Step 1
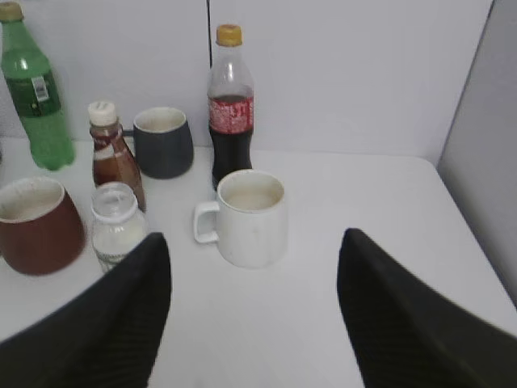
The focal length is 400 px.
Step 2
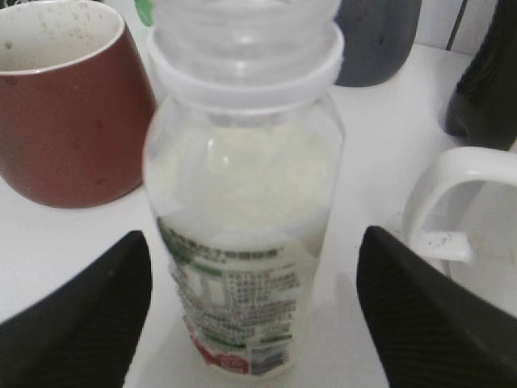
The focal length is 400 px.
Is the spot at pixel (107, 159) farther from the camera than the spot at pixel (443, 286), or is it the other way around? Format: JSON {"value": "spot at pixel (107, 159)"}
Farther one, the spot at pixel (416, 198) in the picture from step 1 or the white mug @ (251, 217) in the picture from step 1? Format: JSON {"value": "spot at pixel (416, 198) in the picture from step 1"}
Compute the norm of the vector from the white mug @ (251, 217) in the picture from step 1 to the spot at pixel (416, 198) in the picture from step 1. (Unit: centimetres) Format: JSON {"value_cm": 28.4}
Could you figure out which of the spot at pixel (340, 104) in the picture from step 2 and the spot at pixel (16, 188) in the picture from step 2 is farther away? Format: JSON {"value": "spot at pixel (340, 104) in the picture from step 2"}
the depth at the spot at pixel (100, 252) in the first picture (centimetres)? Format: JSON {"value_cm": 36.8}
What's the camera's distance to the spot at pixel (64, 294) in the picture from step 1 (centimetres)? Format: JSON {"value_cm": 43.8}
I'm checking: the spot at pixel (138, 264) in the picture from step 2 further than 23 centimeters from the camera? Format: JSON {"value": false}
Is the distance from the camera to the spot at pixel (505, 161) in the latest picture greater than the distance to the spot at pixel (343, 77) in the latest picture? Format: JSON {"value": false}
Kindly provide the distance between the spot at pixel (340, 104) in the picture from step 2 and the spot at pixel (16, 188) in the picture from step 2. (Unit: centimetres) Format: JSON {"value_cm": 20.9}
